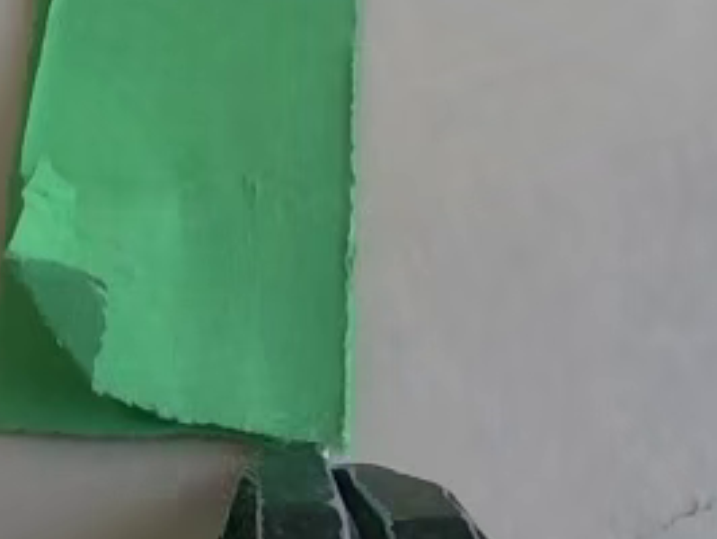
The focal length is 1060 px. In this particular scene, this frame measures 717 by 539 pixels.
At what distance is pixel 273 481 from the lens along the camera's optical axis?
0.283 ft

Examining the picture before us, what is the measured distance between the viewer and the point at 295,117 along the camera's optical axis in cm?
12.0

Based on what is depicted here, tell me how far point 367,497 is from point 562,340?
0.036 meters

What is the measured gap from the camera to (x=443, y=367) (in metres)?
0.109

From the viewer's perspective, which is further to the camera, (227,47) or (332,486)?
(227,47)

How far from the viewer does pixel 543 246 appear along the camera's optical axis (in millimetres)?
116

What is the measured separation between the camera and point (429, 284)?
0.368 feet

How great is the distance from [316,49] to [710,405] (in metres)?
0.058

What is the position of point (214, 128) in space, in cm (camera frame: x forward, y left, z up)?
(11.8, 1.6, 1.6)

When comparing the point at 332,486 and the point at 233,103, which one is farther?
the point at 233,103

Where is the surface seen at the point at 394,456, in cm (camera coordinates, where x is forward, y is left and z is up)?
(10.4, -0.3, -1.9)

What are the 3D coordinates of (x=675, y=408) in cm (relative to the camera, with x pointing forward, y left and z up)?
(11.0, -3.2, -1.4)

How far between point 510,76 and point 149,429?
0.057 m

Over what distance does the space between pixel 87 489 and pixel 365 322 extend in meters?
0.033

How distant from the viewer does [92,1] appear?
0.124m

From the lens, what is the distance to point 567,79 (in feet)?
0.410

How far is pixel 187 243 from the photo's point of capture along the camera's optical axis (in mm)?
111

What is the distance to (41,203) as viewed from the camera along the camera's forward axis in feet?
0.361

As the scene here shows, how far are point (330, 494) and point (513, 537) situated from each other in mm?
28
